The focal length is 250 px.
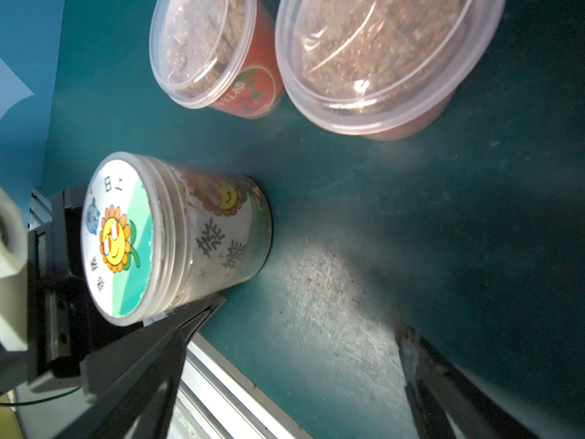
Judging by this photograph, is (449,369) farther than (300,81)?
No

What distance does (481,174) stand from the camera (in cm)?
12.2

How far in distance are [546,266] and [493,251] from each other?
18 millimetres

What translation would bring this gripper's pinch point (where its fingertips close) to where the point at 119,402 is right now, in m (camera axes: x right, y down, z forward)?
(-0.043, -0.002, -0.033)

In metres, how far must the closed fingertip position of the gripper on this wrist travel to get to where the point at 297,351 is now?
0.083

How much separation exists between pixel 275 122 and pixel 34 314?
18.9 centimetres

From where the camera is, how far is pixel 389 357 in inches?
5.60

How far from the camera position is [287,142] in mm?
176

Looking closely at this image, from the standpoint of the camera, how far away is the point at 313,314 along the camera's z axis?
0.166 m

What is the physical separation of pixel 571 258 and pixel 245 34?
0.589 ft

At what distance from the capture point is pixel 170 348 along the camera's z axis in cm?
8.3

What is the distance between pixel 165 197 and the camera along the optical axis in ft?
0.373

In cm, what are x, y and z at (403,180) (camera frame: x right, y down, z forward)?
(6.2, -2.1, 13.9)

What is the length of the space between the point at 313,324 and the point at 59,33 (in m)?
0.613

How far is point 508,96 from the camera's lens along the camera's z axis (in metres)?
0.116

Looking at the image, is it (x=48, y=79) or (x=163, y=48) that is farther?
(x=48, y=79)

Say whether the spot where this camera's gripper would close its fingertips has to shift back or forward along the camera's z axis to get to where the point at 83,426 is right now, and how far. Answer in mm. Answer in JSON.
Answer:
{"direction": "back", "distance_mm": 39}

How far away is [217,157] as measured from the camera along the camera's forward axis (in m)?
0.211

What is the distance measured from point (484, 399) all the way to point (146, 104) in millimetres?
337

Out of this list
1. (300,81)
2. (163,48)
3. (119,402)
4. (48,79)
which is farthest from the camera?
(48,79)

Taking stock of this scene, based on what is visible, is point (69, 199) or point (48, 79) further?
point (48, 79)

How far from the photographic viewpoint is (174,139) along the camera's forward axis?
0.792 ft

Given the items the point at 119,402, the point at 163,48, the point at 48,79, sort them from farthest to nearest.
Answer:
the point at 48,79 > the point at 163,48 > the point at 119,402

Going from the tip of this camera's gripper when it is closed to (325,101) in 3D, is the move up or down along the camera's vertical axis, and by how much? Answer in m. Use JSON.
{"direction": "up", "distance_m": 0.091}

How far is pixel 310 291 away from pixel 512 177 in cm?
12.1

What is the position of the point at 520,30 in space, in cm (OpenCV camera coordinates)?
(10.7, -8.2, 11.3)

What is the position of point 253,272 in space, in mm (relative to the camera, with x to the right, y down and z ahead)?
(-28, 35, 180)
